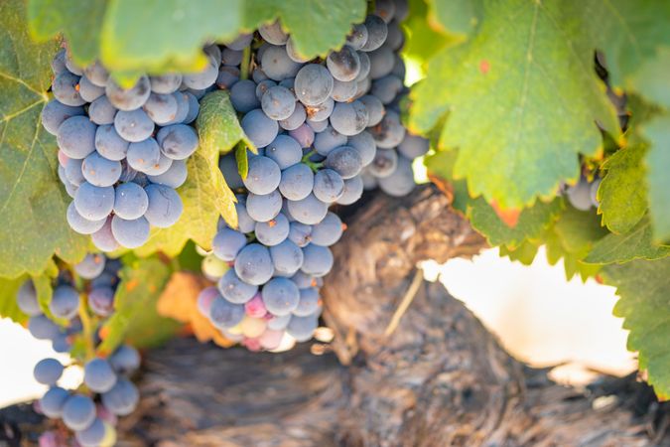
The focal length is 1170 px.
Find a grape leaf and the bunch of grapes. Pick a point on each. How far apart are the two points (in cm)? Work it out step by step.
Grape leaf: pixel (202, 182), depth ≈ 44.3 cm
Bunch of grapes: pixel (123, 147), depth ≈ 40.8 cm
Difference in the image plane ≈ 2.6 cm
Depth difference = 44.3 - 40.8 = 3.5 cm
Distance = √(difference in the image plane² + depth difference²) = √(2.6² + 3.5²) = 4.4 cm
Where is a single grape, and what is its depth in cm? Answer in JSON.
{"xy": [129, 94], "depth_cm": 39.2}
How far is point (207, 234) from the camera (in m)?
0.456
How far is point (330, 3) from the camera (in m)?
0.397
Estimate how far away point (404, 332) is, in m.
0.564
